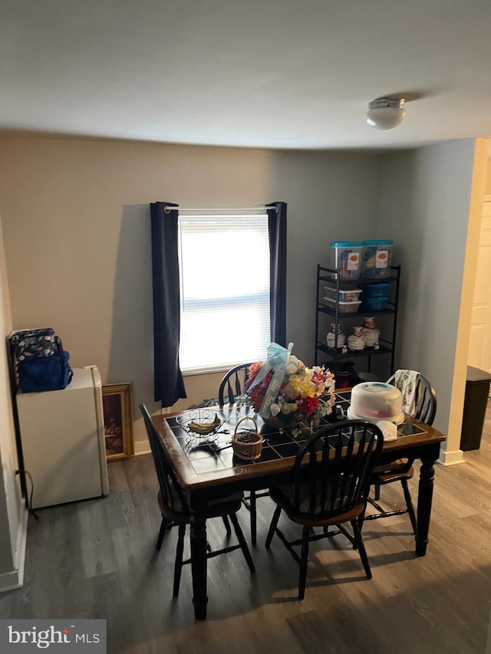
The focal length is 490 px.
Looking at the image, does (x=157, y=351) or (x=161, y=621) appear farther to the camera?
(x=157, y=351)

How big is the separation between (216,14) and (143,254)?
98.9 inches

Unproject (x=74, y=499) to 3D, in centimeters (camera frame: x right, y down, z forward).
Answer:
(-112, 113, 320)

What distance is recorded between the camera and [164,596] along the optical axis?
7.86 ft

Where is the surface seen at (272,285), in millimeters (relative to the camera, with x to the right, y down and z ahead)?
(220, -335, 3967)

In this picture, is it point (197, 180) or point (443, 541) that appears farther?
point (197, 180)

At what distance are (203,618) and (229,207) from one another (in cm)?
275

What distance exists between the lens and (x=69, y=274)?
136 inches

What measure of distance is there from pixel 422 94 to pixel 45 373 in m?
2.52

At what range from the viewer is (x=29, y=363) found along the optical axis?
118 inches

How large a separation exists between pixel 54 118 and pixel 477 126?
2344 millimetres

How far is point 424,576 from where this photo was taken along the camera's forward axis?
2547 millimetres

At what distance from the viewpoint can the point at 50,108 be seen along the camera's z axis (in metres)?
2.31

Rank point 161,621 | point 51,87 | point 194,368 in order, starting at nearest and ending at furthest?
point 51,87 → point 161,621 → point 194,368

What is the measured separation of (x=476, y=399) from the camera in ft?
12.5

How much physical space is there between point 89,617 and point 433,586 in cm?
168

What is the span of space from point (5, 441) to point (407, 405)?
2.30 metres

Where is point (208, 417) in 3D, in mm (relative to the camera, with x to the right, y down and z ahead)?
(-210, 511, 2770)

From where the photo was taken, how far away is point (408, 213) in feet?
13.1

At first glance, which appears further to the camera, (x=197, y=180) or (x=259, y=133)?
(x=197, y=180)

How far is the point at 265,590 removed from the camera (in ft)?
8.00

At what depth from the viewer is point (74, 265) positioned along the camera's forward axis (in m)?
3.46

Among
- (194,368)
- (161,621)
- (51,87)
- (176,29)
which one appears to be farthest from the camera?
(194,368)
